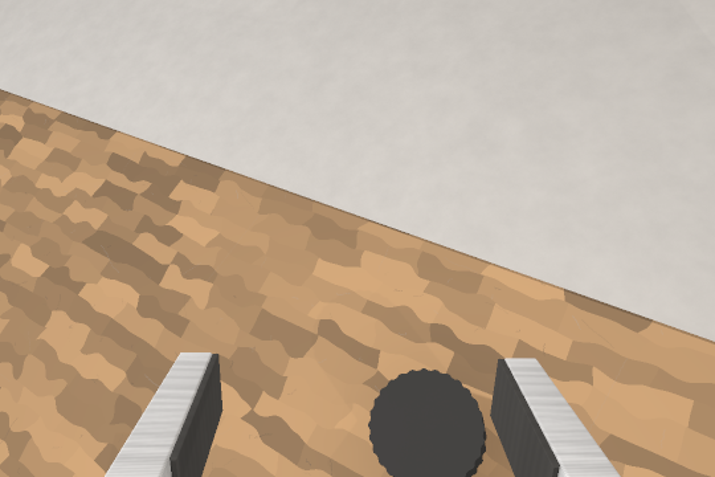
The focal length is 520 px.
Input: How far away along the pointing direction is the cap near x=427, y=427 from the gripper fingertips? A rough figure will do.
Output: 7 centimetres
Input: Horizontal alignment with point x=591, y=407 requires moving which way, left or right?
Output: right
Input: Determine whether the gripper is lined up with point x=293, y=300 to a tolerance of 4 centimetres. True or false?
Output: false
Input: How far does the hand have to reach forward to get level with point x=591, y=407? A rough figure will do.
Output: 8 centimetres
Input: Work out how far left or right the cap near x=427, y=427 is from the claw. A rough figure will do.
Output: right: 3 centimetres
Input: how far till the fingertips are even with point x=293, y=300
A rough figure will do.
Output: 14 centimetres
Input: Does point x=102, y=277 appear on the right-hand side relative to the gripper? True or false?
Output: false
